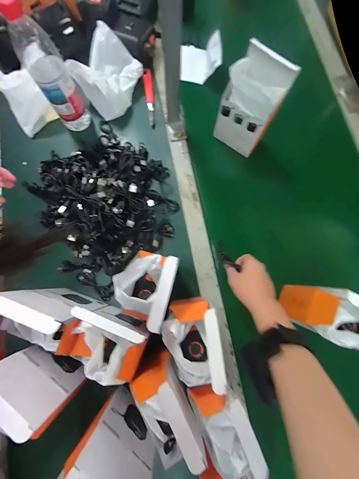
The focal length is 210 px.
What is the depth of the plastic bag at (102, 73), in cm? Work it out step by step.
Edge pixels: (67, 59), (118, 118)
Physical span ≈ 17.7 cm
Span in pixels = √((118 − 67)² + (118 − 59)²) = 78 px
Distance = focal length × physical span ÷ span in pixels = 210 × 17.7 ÷ 78 = 47.7 cm
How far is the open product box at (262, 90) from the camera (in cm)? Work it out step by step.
Edge pixels: (275, 52), (222, 143)
Physical span ≈ 20.8 cm
Span in pixels = √((275 − 222)² + (143 − 52)²) = 105 px
Distance = focal length × physical span ÷ span in pixels = 210 × 20.8 ÷ 105 = 41.6 cm
